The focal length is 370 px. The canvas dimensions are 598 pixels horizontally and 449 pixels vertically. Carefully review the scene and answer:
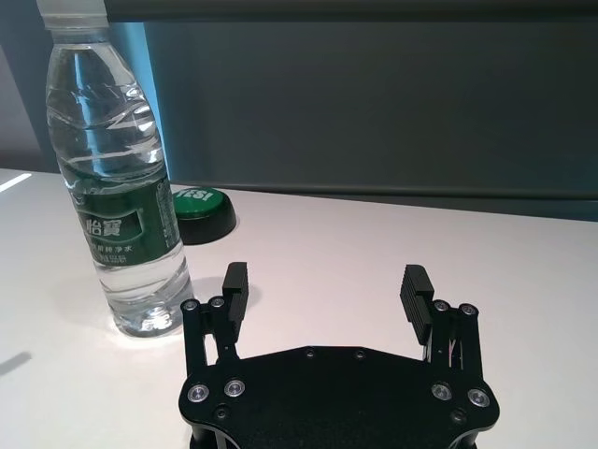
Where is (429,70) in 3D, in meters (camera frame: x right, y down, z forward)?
(0.261, -0.321, 0.744)

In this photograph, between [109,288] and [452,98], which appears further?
[452,98]

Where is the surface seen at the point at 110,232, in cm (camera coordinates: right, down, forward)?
(-11.6, 0.2, 22.2)

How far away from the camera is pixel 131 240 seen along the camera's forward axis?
8.99 inches

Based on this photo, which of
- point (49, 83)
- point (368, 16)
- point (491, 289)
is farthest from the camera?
point (368, 16)

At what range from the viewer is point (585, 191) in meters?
0.808

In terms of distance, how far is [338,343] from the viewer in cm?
26.8

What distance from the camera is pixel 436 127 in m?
0.796

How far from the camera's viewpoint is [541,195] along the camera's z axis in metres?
0.826

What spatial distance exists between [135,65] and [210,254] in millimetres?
739

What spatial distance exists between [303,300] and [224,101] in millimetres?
705

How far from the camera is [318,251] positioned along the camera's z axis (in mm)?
372

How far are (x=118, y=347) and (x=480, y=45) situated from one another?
78.4cm

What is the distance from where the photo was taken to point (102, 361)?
25.3cm

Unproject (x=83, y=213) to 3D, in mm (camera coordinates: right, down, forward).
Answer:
(-131, -9, 220)

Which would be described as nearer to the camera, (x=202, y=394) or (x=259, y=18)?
(x=202, y=394)

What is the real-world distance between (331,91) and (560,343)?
675 mm

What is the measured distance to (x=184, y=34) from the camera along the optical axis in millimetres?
819

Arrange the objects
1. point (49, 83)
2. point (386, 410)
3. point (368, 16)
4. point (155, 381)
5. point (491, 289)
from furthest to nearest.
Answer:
point (368, 16) → point (491, 289) → point (155, 381) → point (49, 83) → point (386, 410)

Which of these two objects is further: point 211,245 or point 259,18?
point 259,18

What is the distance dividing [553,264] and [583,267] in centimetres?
2.7

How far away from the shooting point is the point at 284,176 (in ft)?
3.131

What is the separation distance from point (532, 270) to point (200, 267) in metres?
0.312
